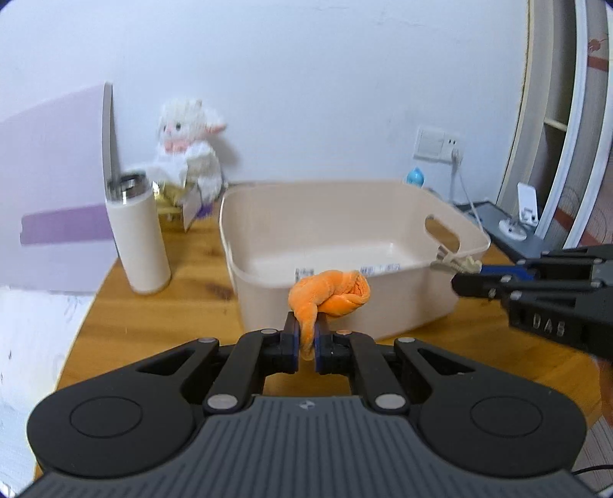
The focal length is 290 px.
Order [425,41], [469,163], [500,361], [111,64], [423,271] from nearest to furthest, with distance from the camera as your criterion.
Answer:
1. [423,271]
2. [500,361]
3. [111,64]
4. [425,41]
5. [469,163]

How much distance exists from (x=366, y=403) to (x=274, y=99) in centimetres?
65.2

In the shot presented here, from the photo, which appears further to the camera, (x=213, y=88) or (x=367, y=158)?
(x=367, y=158)

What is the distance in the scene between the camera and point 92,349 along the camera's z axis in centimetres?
24.9

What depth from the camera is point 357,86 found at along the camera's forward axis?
593 millimetres

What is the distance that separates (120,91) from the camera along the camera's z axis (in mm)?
489

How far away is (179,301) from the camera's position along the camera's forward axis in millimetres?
336

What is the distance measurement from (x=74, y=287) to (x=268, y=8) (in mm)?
864

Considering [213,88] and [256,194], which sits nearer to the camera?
[256,194]

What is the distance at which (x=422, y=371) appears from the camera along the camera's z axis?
72 millimetres

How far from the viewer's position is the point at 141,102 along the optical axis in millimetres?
519

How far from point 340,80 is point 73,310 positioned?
0.894m

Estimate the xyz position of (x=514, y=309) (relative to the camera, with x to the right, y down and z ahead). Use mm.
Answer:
(106, 31, 117)

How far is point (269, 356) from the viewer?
0.318 feet

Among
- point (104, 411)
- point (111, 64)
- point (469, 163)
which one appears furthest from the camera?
point (469, 163)

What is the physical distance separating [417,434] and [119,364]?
312mm

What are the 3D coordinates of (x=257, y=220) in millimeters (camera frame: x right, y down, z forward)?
(-69, -39, 383)

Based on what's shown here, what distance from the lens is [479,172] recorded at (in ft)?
2.539

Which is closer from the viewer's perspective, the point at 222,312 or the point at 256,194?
the point at 222,312

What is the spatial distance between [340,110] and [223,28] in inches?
13.43

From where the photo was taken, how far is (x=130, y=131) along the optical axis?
0.552m

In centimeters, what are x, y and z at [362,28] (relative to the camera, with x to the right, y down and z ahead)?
(12.7, -51.1, 51.0)

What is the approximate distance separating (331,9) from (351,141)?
0.341 metres
